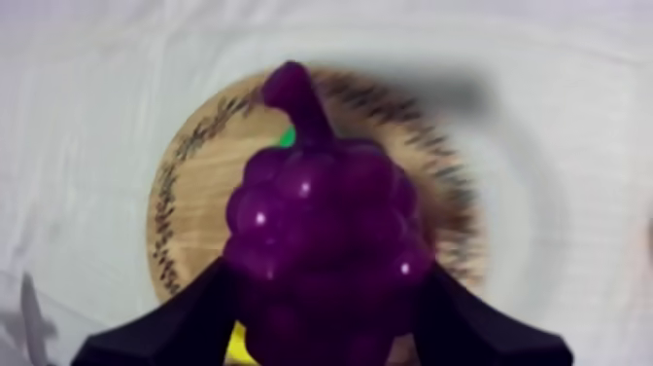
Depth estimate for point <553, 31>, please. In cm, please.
26.7 centimetres
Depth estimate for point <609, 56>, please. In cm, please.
25.7 centimetres
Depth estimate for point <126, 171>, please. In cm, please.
35.7 centimetres
